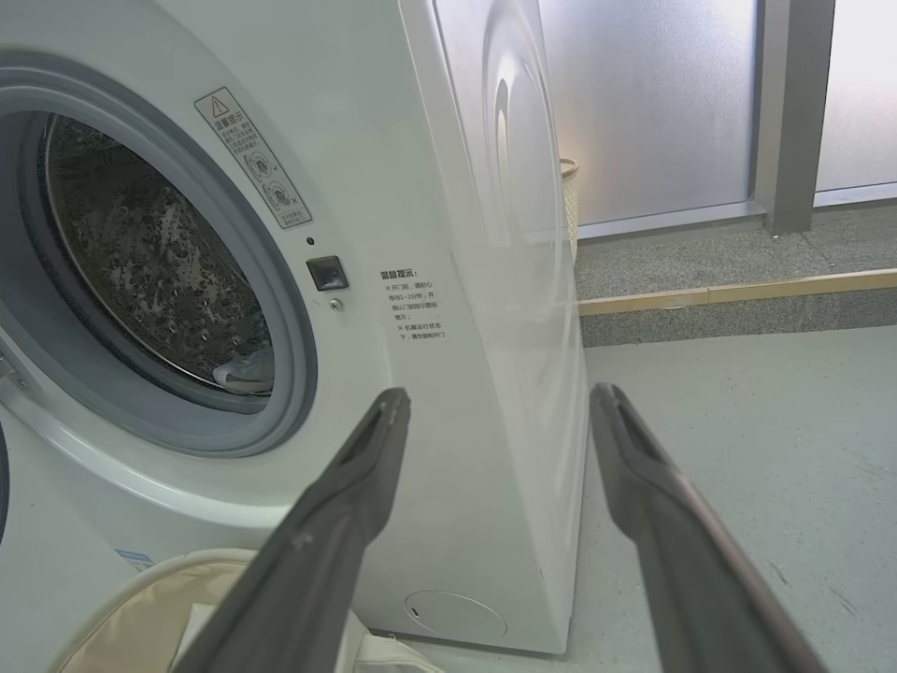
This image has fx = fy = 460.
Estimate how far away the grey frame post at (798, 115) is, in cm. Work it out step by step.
Actual size ≈ 12.4 cm
Endpoints: (758, 114), (823, 117)
Size in the image = √((823 - 758)² + (117 - 114)²) = 65 px
Depth = focal length × actual size / size in the image = 460 × 12.4 / 65 = 87.8 cm
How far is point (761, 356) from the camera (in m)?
0.865
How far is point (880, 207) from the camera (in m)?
1.014
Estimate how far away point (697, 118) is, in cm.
102.2
